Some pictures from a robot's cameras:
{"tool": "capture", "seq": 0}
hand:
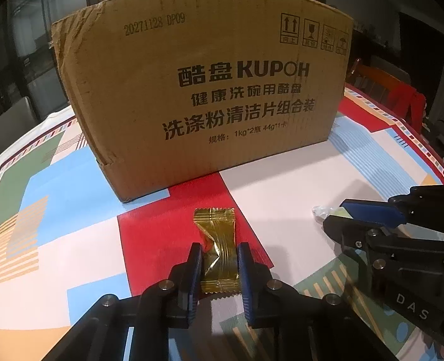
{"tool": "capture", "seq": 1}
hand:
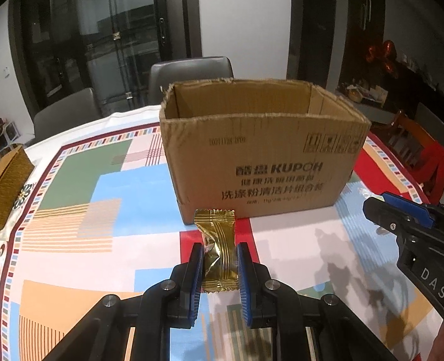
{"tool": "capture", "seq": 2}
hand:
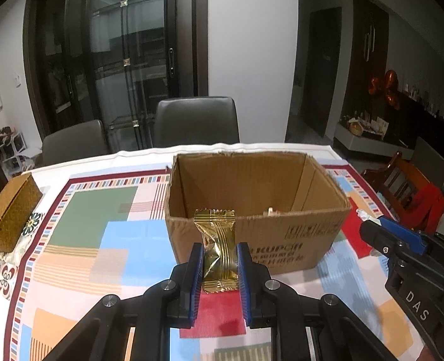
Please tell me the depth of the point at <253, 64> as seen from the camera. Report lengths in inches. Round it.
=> 44 inches
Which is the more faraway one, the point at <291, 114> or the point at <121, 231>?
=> the point at <291, 114>
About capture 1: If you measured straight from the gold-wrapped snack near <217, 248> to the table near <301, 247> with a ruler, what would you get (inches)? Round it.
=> 6 inches
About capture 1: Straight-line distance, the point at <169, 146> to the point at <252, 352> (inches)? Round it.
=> 9 inches
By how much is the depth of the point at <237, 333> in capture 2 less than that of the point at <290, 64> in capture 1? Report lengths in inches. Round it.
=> 104 inches
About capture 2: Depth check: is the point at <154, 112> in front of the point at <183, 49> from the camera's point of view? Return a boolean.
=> false
